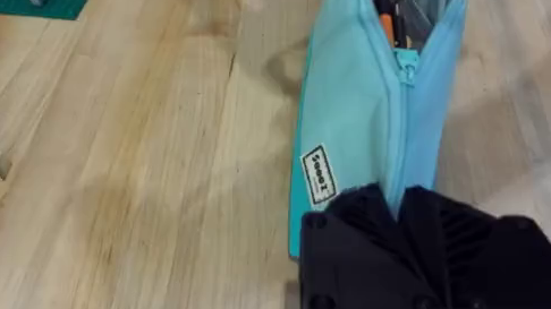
| the surface at 274,88 vs the bag near 348,104 depth delta (centimetres) | 10.6 |
| distant one of the surface at 352,59, the surface at 111,240 | surface at 111,240 |
| less depth (the surface at 118,188 vs the surface at 293,23) | surface at 118,188 |
| the surface at 129,61 depth (centimetres) | 35.4 |
| the surface at 51,113–the bag near 348,104 distance (centimetres) | 23.4 |
| distance camera to the surface at 51,113 (centimetres) | 32.6 |
